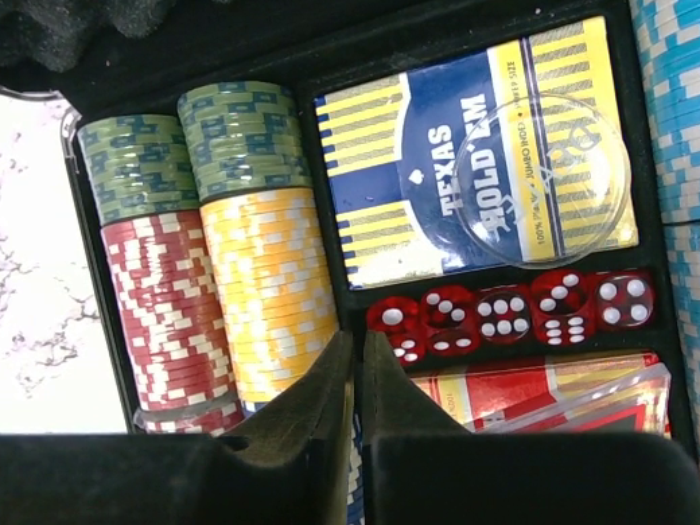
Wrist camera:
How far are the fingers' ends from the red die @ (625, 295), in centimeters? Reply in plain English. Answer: The straight-line distance between the gripper tips and the red die @ (625, 295) is 7.9 cm.
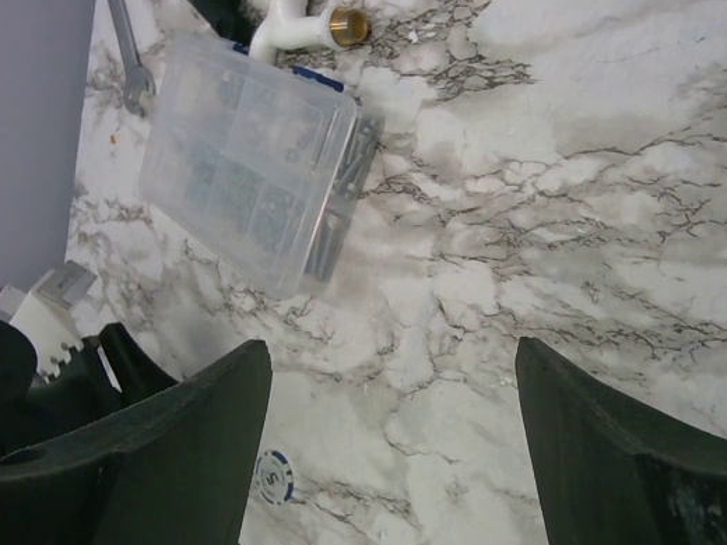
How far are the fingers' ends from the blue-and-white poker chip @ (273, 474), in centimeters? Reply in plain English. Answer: The straight-line distance between the gripper tips and the blue-and-white poker chip @ (273, 474) is 31.0 cm.
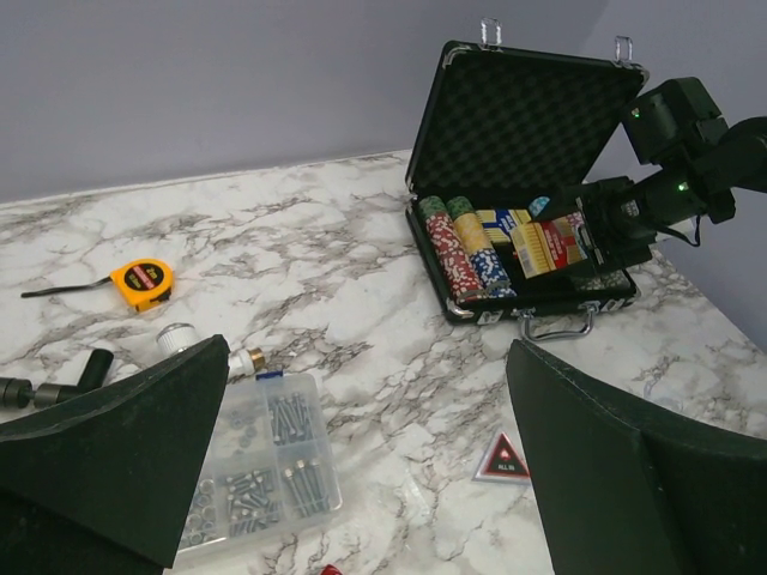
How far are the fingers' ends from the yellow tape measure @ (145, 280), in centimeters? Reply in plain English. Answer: The straight-line distance between the gripper tips and the yellow tape measure @ (145, 280) is 44.4 cm.
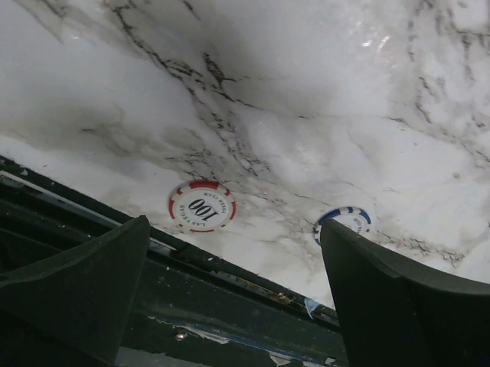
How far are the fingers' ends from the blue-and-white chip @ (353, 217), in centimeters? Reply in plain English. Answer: The straight-line distance between the gripper tips and the blue-and-white chip @ (353, 217) is 9.2 cm.
